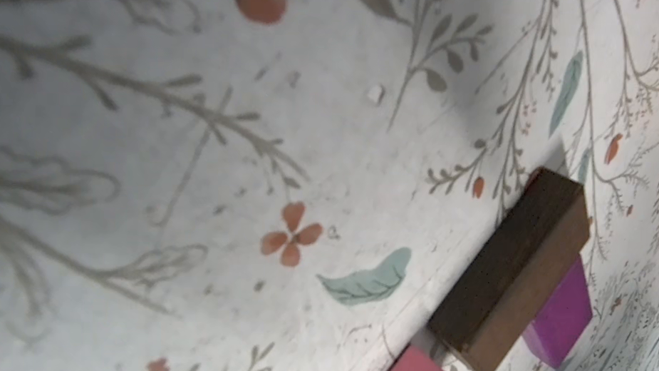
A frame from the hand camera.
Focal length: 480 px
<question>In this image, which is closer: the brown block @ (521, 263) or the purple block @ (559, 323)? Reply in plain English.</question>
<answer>In the depth comparison of the brown block @ (521, 263) and the purple block @ (559, 323), the closer one is the brown block.</answer>
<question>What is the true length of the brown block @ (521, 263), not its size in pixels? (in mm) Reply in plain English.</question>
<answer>The longest visible dimension of the brown block @ (521, 263) is 60 mm.</answer>
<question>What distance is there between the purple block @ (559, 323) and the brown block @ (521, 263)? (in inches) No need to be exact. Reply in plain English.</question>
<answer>Between the purple block @ (559, 323) and the brown block @ (521, 263), the distance is 2 in.</answer>
